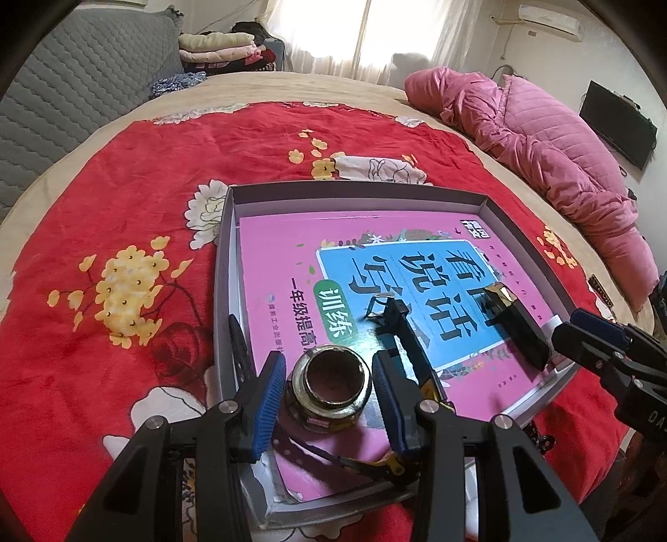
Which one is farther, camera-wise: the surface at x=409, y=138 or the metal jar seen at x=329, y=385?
When the surface at x=409, y=138 and the metal jar seen at x=329, y=385 are compared by camera distance, the farther is the surface at x=409, y=138.
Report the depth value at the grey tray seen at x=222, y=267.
The grey tray seen at x=222, y=267 appears at a camera distance of 145 millimetres.
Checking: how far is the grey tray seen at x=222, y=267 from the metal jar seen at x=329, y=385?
As the crow flies, the grey tray seen at x=222, y=267 to the metal jar seen at x=329, y=385 is 94 millimetres.
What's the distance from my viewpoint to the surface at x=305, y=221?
The surface at x=305, y=221 appears at a camera distance of 215 millimetres.
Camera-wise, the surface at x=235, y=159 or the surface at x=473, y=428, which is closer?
Depth-wise, of the surface at x=235, y=159 and the surface at x=473, y=428, the nearer is the surface at x=473, y=428.
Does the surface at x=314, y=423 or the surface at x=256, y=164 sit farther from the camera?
Of the surface at x=314, y=423 and the surface at x=256, y=164, the one sitting further away is the surface at x=256, y=164.
